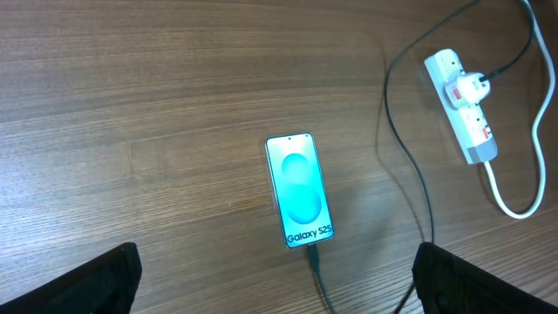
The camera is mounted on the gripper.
Measured in 3D, the distance from the white plug at pixel x=464, y=87 to the spot at pixel x=27, y=142 is 594 mm.
The white plug at pixel x=464, y=87 sits 449 mm from the camera.
The spot at pixel x=542, y=47 and the spot at pixel x=329, y=273 sit about 717 mm from each other.
